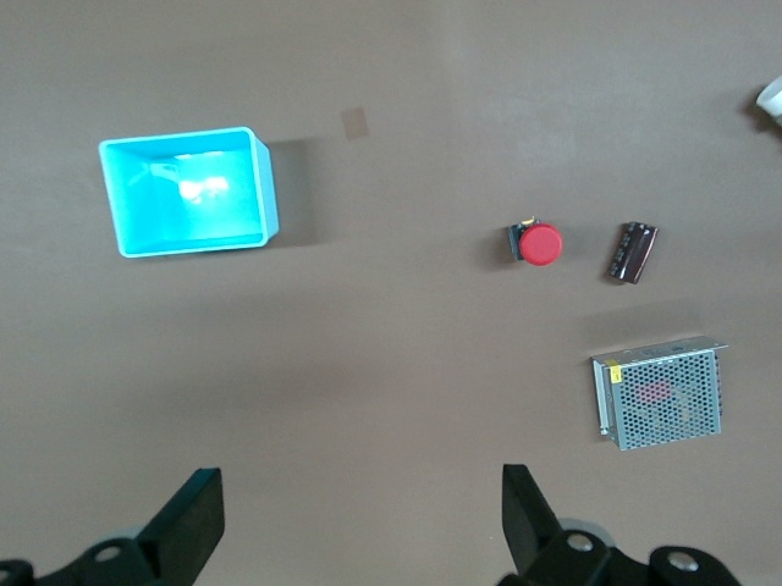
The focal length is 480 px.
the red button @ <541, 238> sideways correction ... 14.4 centimetres right.
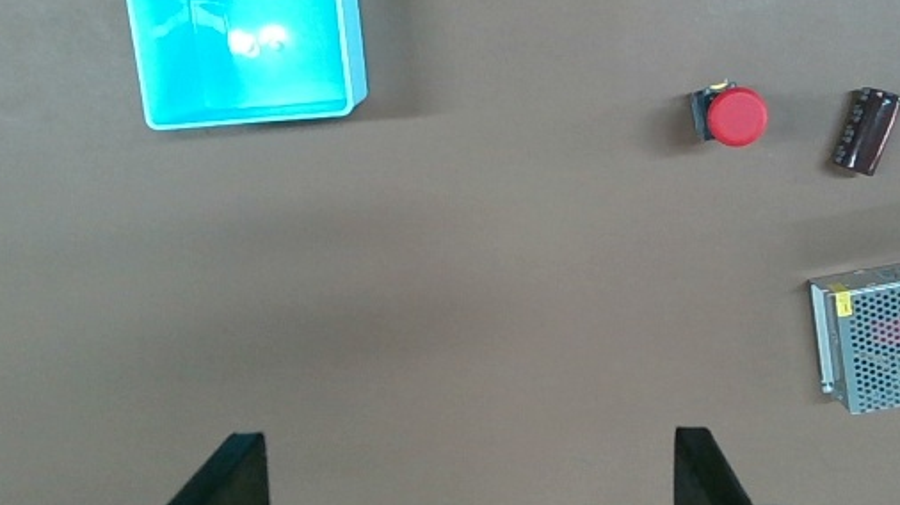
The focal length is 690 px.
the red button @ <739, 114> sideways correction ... 15.4 centimetres right.
